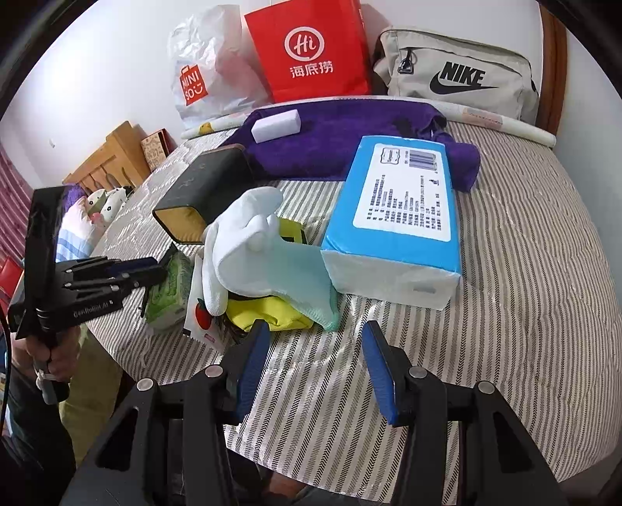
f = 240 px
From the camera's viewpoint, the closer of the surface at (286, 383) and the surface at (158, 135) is the surface at (286, 383).
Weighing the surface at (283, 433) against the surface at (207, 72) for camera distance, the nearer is the surface at (283, 433).
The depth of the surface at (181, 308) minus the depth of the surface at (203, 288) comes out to 3.9 cm.
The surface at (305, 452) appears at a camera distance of 12.8 cm.
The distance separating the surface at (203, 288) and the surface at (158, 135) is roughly 93.2 cm.
